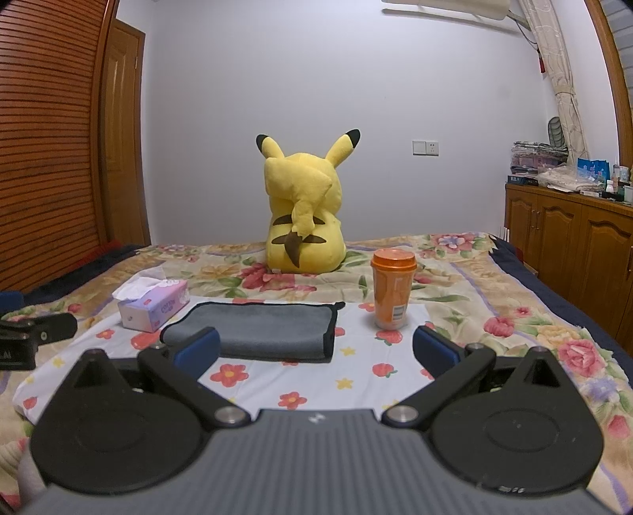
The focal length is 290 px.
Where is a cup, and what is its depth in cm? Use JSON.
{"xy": [394, 267], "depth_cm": 48.8}
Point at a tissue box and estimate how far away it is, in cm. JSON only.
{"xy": [146, 313], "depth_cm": 49.9}
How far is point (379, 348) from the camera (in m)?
0.472
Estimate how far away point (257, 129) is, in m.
1.763
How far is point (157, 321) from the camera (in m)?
0.529
